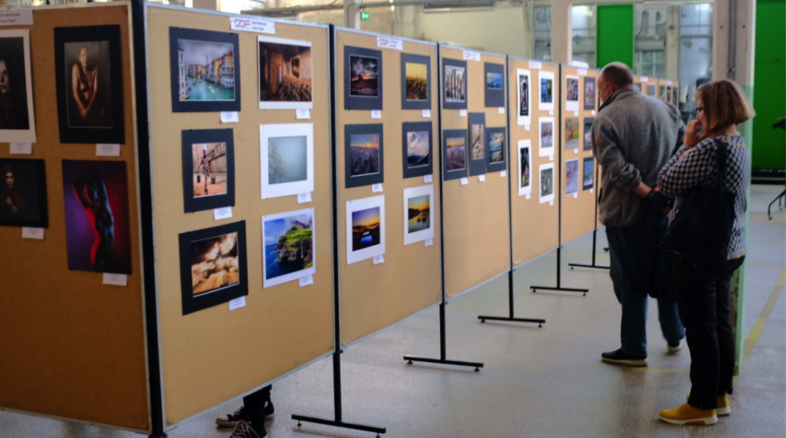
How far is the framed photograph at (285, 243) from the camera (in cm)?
369.3
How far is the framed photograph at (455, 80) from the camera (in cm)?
512.9
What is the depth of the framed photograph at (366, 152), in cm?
424.2
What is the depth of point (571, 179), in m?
7.398
